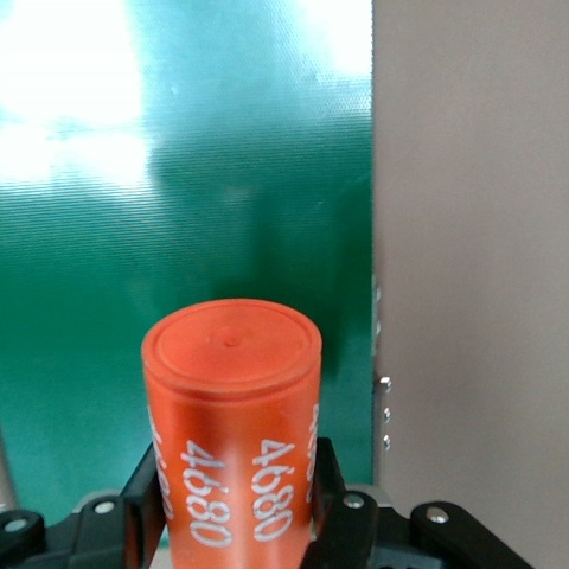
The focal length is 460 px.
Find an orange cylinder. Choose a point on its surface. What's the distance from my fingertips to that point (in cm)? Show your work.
Where the fingertips would meet: pixel (241, 463), depth ≈ 16.4 cm
Orange cylinder: pixel (231, 366), depth ≈ 10.8 cm
Forward = object depth - fingertip depth = 10.8 - 16.4 = -5.6 cm
Right of the fingertips ≈ 0.1 cm
Down from the fingertips ≈ -4.4 cm
Total distance = √(forward² + right² + down²) = √((-5.6)² + 0.1² + (-4.4)²) = 7.1 cm
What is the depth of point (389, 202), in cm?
20.4
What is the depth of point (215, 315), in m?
0.126
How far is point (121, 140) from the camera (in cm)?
15.4
